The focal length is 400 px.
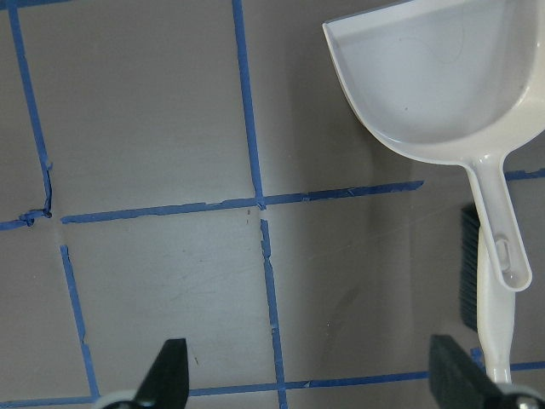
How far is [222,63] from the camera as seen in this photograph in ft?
1.389

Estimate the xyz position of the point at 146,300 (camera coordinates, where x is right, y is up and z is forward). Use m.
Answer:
(-0.162, -0.116, 0.487)

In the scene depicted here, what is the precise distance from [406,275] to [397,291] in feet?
0.075

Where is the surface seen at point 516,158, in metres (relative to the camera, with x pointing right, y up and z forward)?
(0.264, 0.051, 0.443)

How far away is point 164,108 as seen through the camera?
43.6cm

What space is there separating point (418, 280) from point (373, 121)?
0.195 meters

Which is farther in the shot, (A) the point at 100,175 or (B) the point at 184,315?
(B) the point at 184,315

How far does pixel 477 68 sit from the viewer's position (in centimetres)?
42.0

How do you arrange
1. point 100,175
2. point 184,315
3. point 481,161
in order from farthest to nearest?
point 184,315
point 100,175
point 481,161

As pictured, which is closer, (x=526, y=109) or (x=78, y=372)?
(x=526, y=109)

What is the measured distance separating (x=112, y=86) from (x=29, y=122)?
0.104 m

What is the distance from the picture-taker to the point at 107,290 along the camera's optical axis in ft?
1.595

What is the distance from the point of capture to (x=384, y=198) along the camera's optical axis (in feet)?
1.490

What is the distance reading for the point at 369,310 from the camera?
0.482 meters

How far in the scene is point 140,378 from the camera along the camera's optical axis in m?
0.507

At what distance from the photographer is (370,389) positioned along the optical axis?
50.4 centimetres

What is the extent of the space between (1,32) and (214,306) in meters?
0.379

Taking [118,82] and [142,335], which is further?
[142,335]

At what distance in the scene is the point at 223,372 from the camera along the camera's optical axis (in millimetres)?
504

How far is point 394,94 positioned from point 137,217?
32.0cm

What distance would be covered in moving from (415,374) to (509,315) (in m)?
0.137

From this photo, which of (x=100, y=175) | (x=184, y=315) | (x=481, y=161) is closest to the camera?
(x=481, y=161)

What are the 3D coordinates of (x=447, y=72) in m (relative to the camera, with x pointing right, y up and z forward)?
(0.178, 0.141, 0.421)
